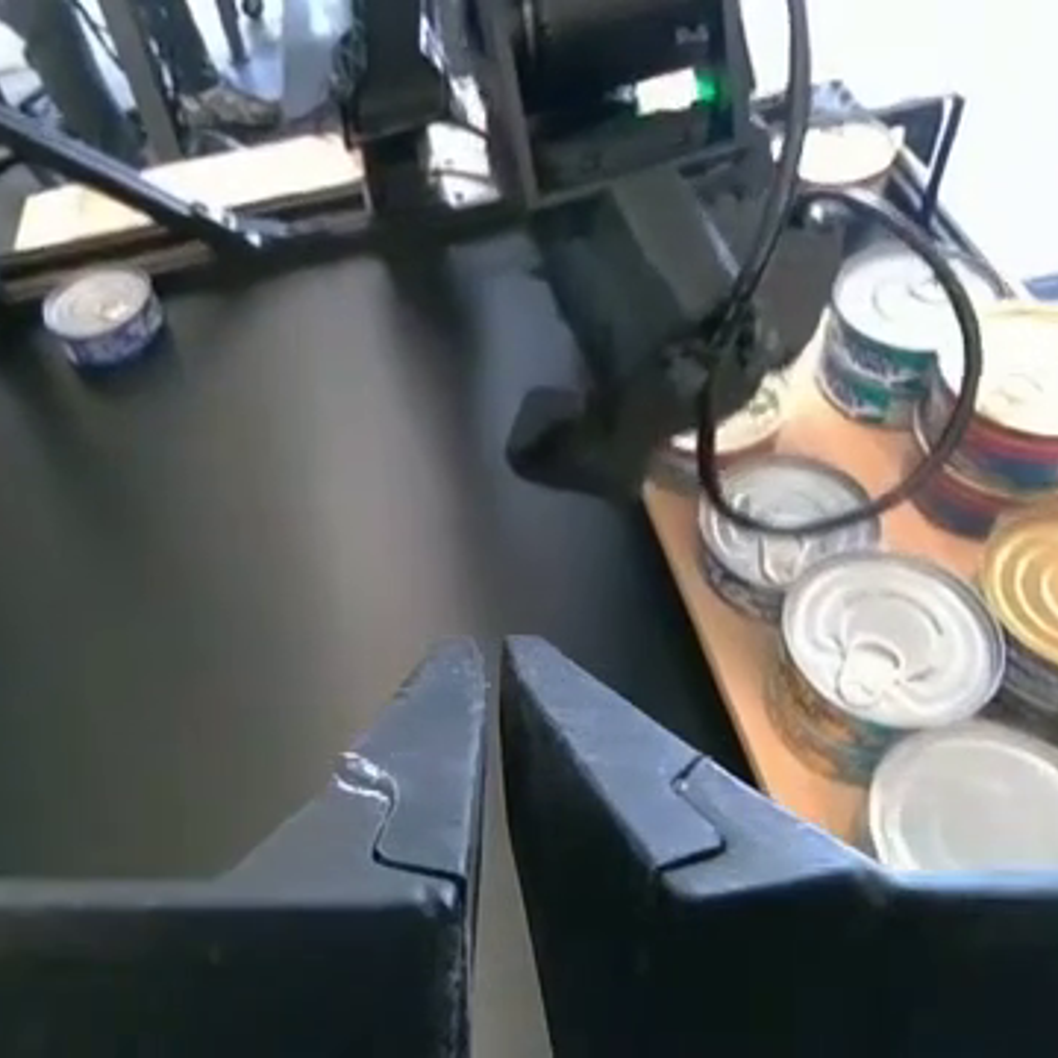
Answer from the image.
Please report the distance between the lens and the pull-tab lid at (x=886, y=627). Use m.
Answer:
Roughly 0.396 metres.
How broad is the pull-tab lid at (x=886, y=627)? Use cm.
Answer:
Roughly 8.4 centimetres.
